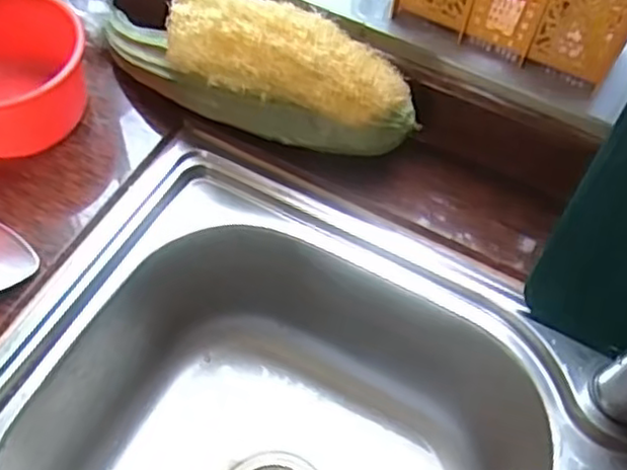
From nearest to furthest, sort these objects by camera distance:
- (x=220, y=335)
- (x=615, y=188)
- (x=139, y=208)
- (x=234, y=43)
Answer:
(x=615, y=188)
(x=234, y=43)
(x=139, y=208)
(x=220, y=335)

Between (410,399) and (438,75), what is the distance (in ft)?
0.98

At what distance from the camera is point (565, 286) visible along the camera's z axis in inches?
20.43

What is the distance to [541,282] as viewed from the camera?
20.89 inches

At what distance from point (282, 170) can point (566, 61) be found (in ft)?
0.82

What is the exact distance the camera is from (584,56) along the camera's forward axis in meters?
0.54

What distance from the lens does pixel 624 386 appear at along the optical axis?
493 mm

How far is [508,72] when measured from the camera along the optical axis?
581 millimetres

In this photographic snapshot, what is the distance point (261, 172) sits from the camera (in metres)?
0.63

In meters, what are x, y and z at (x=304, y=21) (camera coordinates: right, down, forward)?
(-0.007, -0.166, 0.550)

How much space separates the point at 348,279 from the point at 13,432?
293mm

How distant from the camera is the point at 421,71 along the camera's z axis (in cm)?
57.8

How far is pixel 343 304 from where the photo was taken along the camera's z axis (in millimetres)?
644

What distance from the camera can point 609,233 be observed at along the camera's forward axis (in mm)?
481

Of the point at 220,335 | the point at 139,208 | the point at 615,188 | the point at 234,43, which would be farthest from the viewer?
the point at 220,335

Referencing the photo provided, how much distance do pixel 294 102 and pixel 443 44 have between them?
0.455 ft

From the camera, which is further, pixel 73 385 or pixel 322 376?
pixel 322 376

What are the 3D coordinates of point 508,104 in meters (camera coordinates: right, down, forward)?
(0.156, -0.104, 0.565)

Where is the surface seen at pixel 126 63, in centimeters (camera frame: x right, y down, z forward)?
(-16.7, -15.3, 62.7)

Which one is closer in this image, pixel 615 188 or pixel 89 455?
pixel 615 188

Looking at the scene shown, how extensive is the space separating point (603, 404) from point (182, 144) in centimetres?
40.5

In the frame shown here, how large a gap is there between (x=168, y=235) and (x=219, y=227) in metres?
0.04

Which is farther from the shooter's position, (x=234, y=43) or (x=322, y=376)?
(x=322, y=376)
